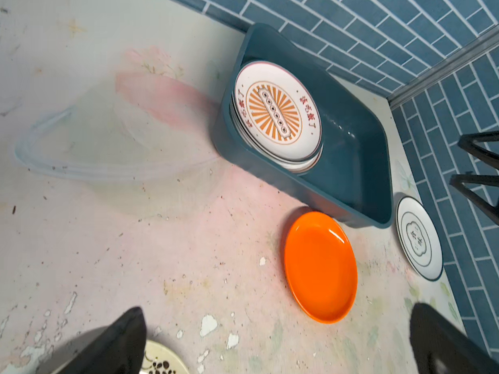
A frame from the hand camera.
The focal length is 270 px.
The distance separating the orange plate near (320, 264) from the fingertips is 14 inches.
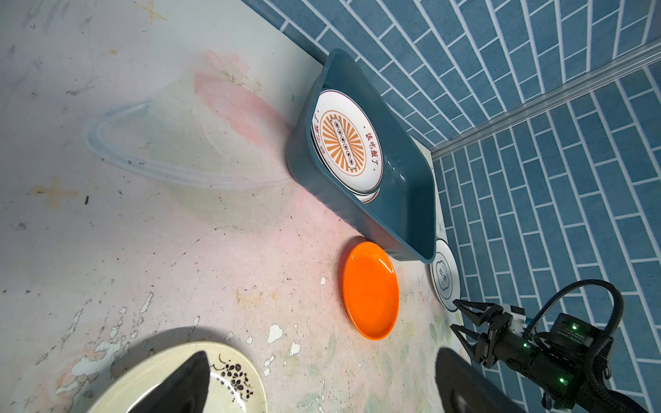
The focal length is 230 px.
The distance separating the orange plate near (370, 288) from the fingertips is 13 inches.
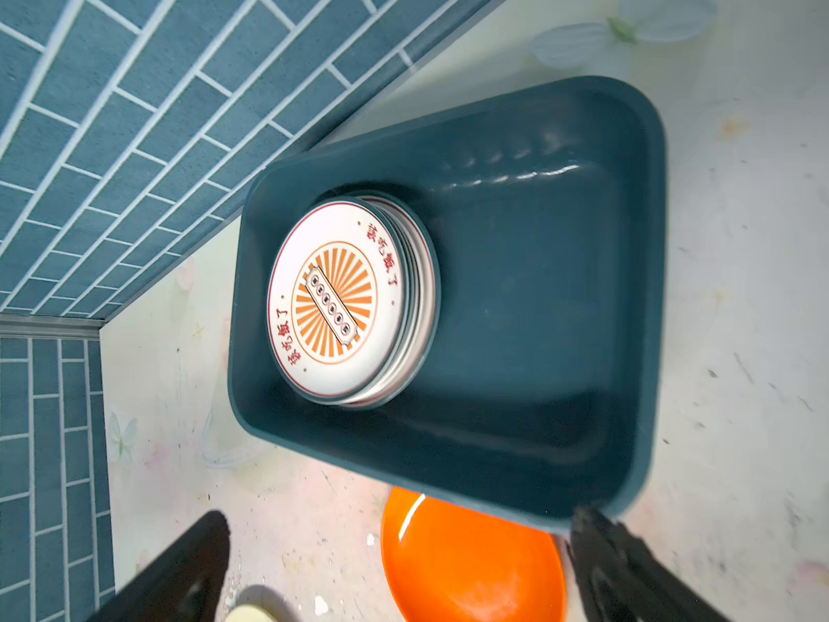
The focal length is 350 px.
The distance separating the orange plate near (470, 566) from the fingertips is 10 inches.
